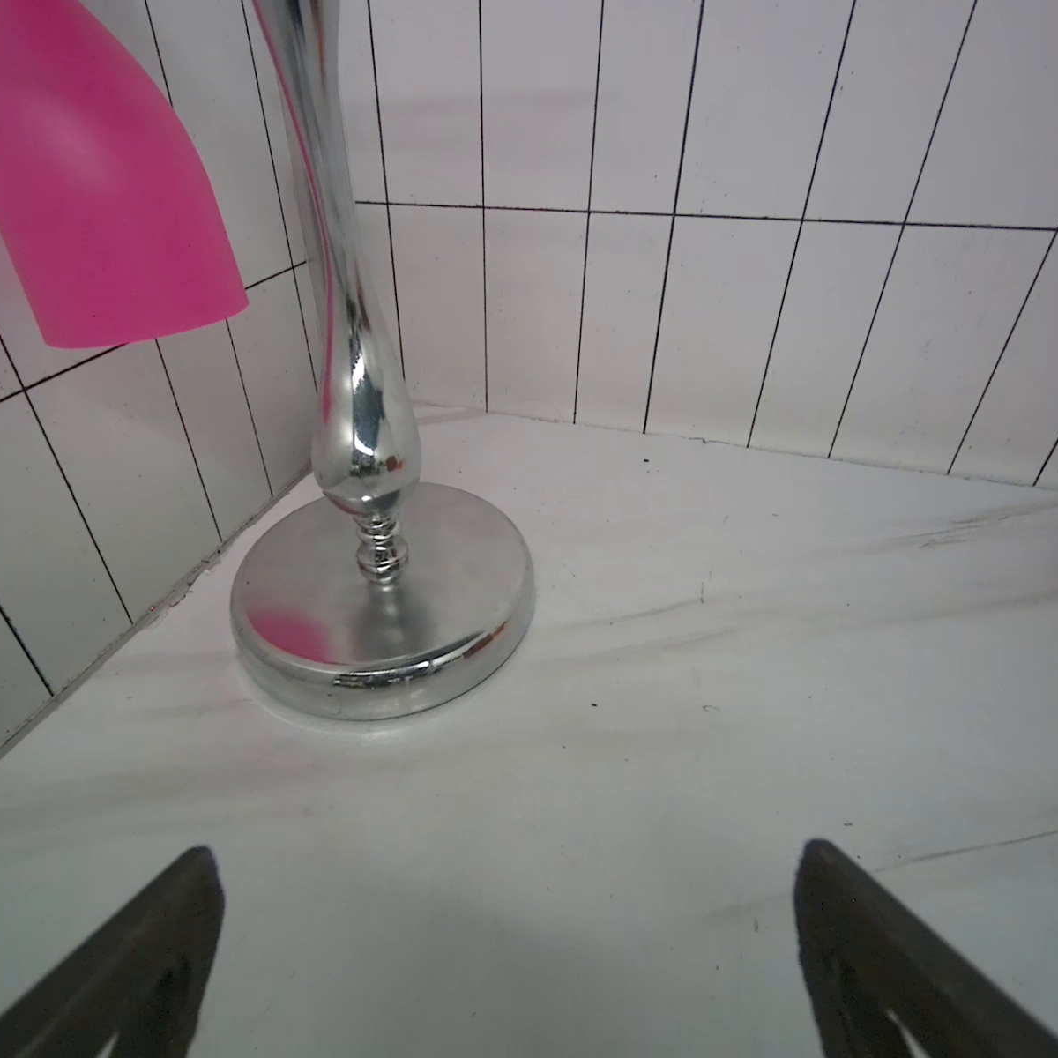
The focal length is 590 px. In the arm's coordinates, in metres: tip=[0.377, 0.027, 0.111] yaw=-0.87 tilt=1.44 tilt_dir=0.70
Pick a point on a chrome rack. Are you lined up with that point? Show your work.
Chrome rack: at (382, 597)
Spot straight below the gripper: below the picture
Error right in the picture ≈ -0.046 m
Error up in the picture ≈ 0.171 m
Picture right, in the arm's axes = (cos(yaw), sin(yaw)) = (cos(-0.87), sin(-0.87)) = (0.645, -0.764)
Picture up, in the arm's axes = (-sin(yaw), cos(yaw)) = (0.764, 0.645)
Move = error right · picture right + error up · picture up = -0.046 · (0.645, -0.764) + 0.171 · (0.764, 0.645) = (0.101, 0.145) m
New position = tip + move = (0.377, 0.027) + (0.101, 0.145) = (0.478, 0.172) m
Distance to move = √(0.101² + 0.145²) = 0.177 m
Lined up (within 0.02 m)? 0.177 ≥ 0.02, so no
